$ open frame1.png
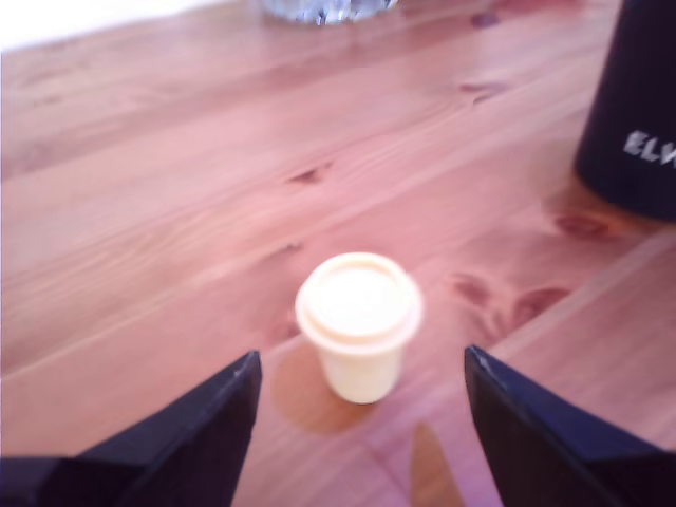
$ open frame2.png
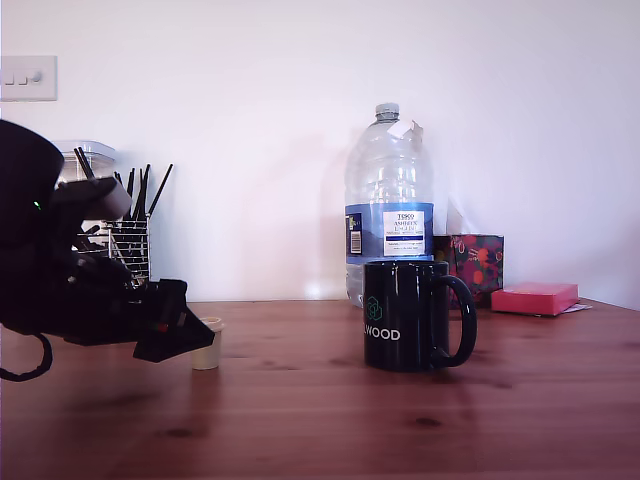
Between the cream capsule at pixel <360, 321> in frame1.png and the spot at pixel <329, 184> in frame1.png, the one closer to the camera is the cream capsule at pixel <360, 321> in frame1.png.
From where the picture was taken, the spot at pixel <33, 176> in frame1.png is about 271 mm away.
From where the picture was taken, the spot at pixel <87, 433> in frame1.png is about 157 mm away.
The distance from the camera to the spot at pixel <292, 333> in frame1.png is 183 mm.
